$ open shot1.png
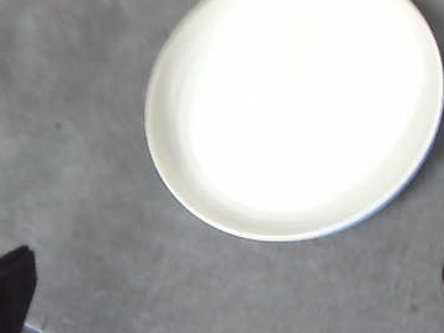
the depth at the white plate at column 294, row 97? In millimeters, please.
396
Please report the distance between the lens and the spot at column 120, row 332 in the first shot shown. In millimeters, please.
409
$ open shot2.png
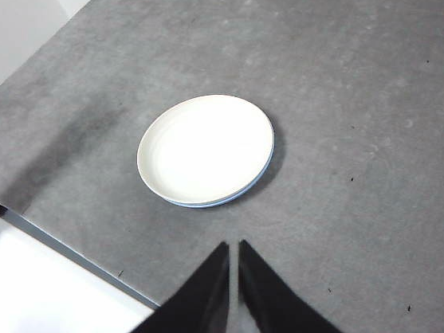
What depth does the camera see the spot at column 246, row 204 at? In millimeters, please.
488
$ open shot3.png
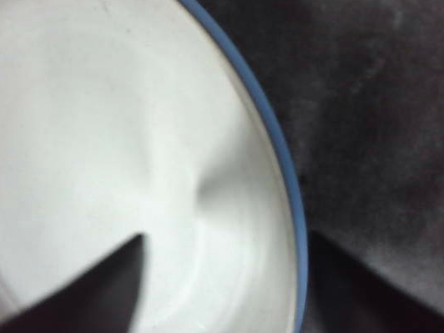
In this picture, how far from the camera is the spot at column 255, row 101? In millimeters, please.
120
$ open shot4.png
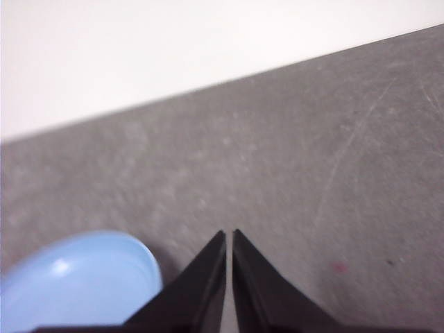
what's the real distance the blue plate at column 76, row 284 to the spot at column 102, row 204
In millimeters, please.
130
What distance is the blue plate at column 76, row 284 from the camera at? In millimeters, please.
302
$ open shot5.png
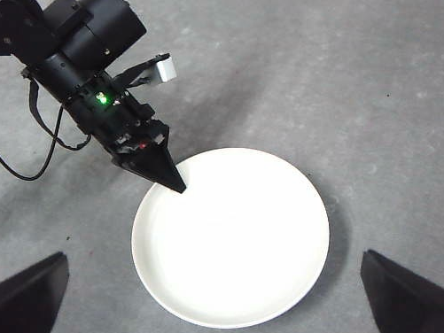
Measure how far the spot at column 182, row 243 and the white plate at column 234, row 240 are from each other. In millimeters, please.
58
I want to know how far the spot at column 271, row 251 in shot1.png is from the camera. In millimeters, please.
381
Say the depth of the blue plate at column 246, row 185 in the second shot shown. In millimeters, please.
475
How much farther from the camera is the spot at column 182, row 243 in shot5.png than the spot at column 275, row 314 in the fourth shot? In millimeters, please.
377
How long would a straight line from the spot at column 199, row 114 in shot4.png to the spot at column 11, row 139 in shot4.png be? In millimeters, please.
504
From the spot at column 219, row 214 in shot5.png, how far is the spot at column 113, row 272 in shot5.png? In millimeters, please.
138
